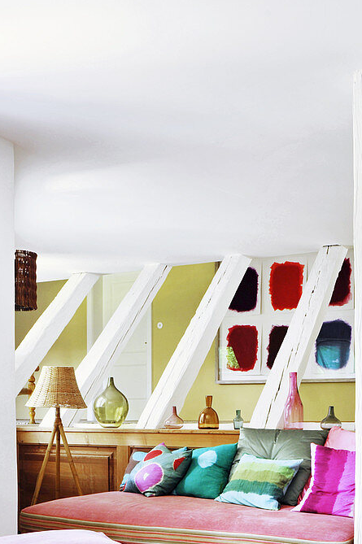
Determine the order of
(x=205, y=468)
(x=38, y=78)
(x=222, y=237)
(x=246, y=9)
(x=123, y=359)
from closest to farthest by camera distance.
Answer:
(x=246, y=9)
(x=38, y=78)
(x=205, y=468)
(x=222, y=237)
(x=123, y=359)

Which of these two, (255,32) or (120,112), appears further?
(120,112)

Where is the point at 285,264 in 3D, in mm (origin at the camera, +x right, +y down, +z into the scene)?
(1071, -74, 7686)

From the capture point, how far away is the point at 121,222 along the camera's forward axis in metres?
5.64

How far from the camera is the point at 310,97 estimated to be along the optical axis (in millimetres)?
3545

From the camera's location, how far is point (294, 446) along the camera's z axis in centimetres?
453

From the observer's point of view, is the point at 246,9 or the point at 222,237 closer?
the point at 246,9

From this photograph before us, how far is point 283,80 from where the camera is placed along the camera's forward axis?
3376mm

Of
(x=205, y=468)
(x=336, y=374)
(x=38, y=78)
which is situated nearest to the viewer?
(x=38, y=78)

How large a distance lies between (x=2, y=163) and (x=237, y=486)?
227 centimetres

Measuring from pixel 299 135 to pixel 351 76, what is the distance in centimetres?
70

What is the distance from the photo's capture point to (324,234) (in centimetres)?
600

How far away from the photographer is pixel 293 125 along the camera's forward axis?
3.89 metres

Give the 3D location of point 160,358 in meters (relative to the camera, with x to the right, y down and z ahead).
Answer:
(-0.23, 0.97, 8.36)

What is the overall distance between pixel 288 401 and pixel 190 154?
2.26 m

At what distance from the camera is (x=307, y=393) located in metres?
7.34

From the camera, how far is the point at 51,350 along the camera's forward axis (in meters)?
9.16

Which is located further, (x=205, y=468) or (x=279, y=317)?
(x=279, y=317)

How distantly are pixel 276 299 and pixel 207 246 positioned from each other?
5.23 feet

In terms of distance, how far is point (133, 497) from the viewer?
4741 mm

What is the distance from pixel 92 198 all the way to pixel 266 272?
3.16 m

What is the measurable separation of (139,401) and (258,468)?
4.15 m

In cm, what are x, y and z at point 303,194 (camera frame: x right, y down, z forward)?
(81, -51, 500)
